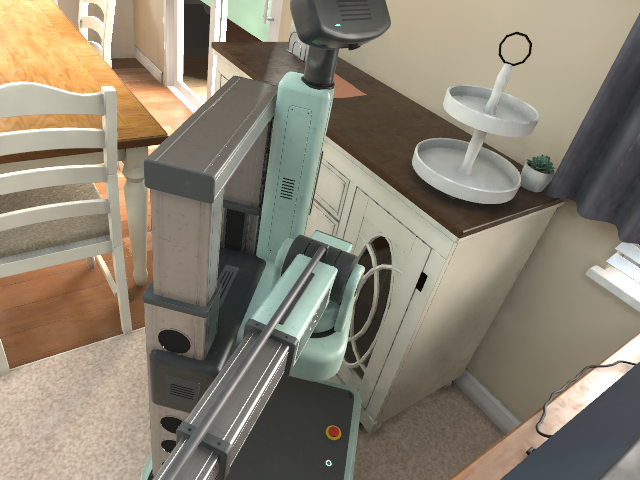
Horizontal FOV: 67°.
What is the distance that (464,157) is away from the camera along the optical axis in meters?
1.42

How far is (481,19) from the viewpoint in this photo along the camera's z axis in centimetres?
156.9

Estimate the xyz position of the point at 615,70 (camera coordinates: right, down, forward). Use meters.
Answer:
(0.707, -0.406, 1.150)

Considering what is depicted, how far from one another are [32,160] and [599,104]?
1.67 m

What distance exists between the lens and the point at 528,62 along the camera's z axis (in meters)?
1.48

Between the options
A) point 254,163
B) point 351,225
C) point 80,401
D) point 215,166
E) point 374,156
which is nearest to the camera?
point 215,166

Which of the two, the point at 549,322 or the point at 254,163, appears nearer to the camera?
the point at 254,163

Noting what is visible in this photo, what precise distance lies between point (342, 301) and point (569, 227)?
88.9 centimetres

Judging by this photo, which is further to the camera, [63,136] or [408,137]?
[408,137]

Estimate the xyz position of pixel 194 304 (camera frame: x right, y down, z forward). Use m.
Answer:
(-0.227, 0.116, 0.868)

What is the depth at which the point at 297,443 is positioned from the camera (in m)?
1.41

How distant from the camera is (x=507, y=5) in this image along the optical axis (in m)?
1.49

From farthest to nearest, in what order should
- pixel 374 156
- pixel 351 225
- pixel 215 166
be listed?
pixel 351 225, pixel 374 156, pixel 215 166

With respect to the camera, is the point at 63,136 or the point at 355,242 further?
the point at 355,242

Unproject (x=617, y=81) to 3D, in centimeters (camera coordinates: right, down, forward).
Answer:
(72.0, -38.4, 116.4)

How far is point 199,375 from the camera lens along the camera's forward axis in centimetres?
93.6

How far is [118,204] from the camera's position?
1.60 m

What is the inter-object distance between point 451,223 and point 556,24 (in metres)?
0.71

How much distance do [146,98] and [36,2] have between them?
111.5 centimetres

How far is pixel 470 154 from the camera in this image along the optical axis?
1298 mm

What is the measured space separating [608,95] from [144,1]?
3.81 m

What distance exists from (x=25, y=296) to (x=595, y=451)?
2.15 metres

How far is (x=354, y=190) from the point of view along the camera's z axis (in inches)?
58.15
